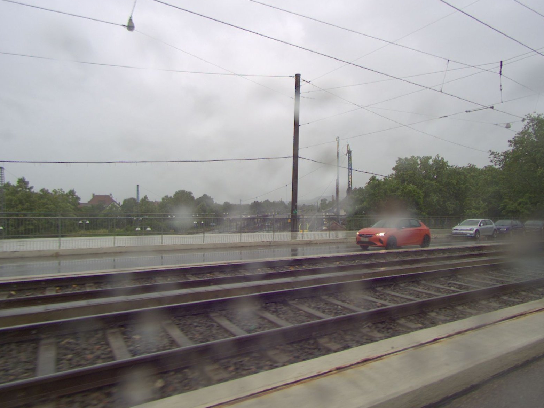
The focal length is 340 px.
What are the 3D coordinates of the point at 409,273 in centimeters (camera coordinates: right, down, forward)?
(288, 140, 727)

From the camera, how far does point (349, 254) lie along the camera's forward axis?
1060 cm

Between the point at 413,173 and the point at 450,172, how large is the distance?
777 centimetres

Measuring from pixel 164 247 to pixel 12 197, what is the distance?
225 feet

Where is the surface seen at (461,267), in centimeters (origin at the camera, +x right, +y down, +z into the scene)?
(452, 145, 831)

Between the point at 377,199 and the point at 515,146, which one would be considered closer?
the point at 377,199

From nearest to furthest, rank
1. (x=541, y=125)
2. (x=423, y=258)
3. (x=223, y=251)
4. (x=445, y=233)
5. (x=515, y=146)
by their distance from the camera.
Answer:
1. (x=423, y=258)
2. (x=223, y=251)
3. (x=445, y=233)
4. (x=541, y=125)
5. (x=515, y=146)

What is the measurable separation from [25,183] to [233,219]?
222ft

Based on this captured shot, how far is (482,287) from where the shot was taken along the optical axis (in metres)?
5.99

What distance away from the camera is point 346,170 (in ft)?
168

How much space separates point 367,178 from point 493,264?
32.6 m

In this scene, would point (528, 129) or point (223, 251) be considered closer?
point (223, 251)

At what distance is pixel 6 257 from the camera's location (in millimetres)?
12249

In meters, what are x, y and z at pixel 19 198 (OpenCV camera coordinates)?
(-50.84, -0.97, 67.46)

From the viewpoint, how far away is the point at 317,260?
32.0ft

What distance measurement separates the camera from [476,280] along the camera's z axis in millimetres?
7333

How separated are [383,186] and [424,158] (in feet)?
161

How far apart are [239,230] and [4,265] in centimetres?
1284

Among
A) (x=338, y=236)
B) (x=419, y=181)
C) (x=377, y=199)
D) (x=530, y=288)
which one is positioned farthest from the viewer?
(x=419, y=181)

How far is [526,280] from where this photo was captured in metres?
6.84

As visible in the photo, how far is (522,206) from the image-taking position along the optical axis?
46806 mm

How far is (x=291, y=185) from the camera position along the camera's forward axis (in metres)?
25.6

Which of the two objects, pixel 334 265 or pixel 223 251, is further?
pixel 223 251
